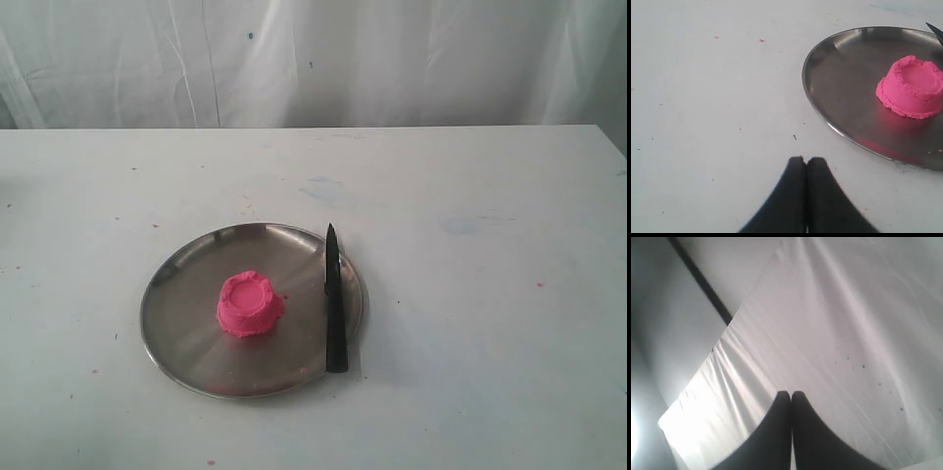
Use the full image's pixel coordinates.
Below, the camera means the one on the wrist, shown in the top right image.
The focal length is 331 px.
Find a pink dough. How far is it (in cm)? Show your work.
Location: (913, 86)
Opposite edges: (884, 76), (942, 99)
Size in pixels = sqrt((942 - 884)^2 + (99 - 76)^2) = 62 px
Actual size: about 6.5 cm
Distance from the camera = focal length * actual size / size in pixels = 331 * 6.5 / 62 = 34.7 cm
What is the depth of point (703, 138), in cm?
31.7
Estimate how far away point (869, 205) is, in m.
0.270
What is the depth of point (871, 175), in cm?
29.4
